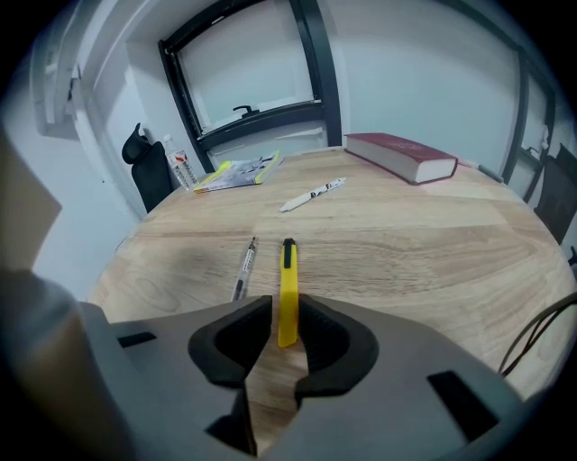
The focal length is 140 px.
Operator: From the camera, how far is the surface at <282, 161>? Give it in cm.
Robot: 42 centimetres
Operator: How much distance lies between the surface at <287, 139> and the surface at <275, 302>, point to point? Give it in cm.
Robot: 90 centimetres
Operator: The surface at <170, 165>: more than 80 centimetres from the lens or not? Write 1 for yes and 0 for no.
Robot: 0
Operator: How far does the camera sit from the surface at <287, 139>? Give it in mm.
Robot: 762 millimetres
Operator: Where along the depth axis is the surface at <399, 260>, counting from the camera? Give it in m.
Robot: 0.11 metres
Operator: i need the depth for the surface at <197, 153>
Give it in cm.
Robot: 81 centimetres
